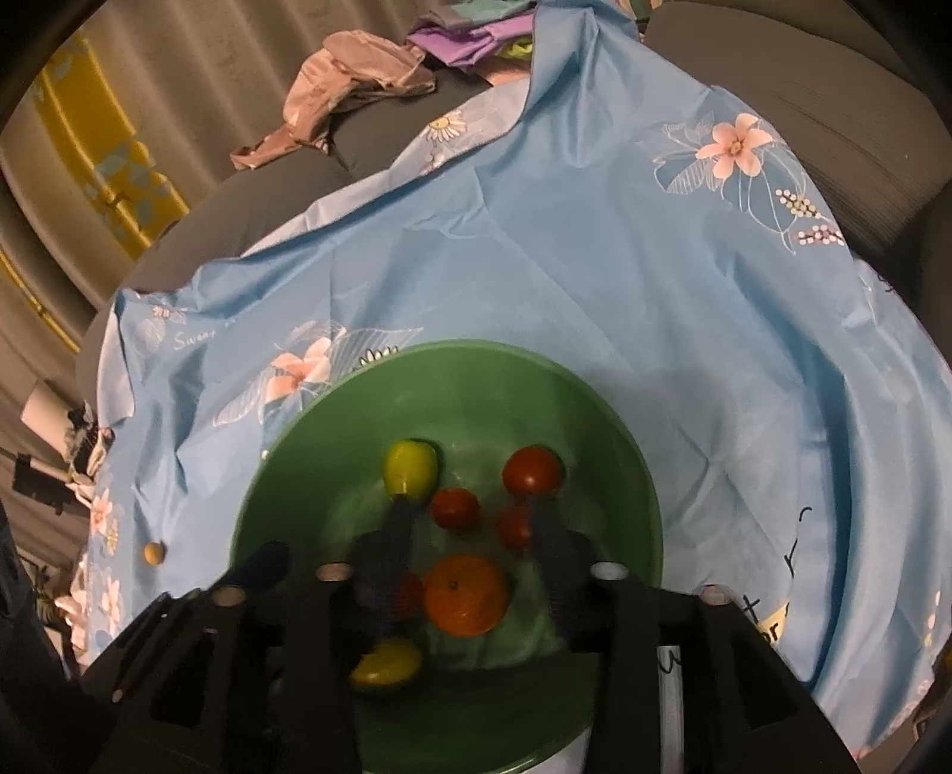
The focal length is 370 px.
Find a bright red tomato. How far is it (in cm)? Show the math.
Position in the image: (534, 471)
Endpoints: (502, 475), (562, 466)
Size in pixels = sqrt((562 - 502)^2 + (475 - 466)^2) = 61 px
Actual size ≈ 3.3 cm
Distance = focal length * actual size / size in pixels = 370 * 3.3 / 61 = 20.0 cm
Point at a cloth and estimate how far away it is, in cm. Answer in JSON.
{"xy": [636, 232], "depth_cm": 31.3}
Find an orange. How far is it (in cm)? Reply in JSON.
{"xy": [464, 592], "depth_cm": 15.3}
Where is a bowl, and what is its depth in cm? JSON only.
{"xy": [500, 699], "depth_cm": 13.8}
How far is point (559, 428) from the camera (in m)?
0.18
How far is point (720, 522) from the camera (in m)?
0.16
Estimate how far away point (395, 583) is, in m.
0.08
